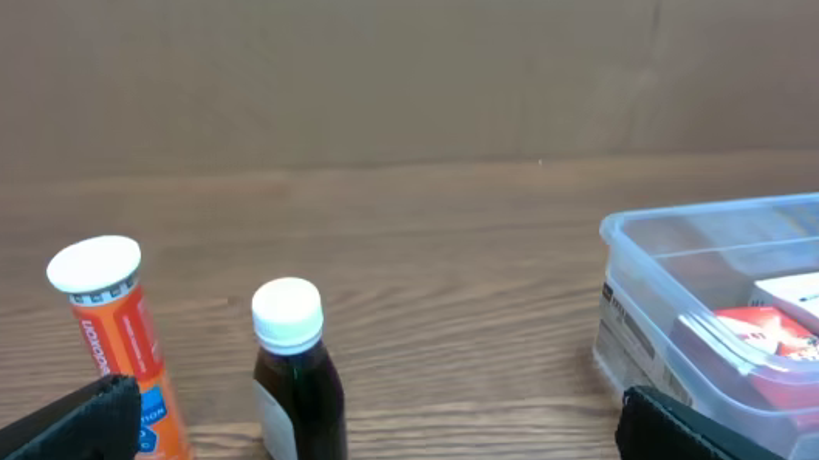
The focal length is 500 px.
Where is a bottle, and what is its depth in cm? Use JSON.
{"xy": [294, 378], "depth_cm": 21.9}
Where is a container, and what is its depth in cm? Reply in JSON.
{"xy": [694, 251], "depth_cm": 31.7}
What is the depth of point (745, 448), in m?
0.07
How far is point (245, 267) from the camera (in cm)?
43.3
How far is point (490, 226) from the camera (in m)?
0.49
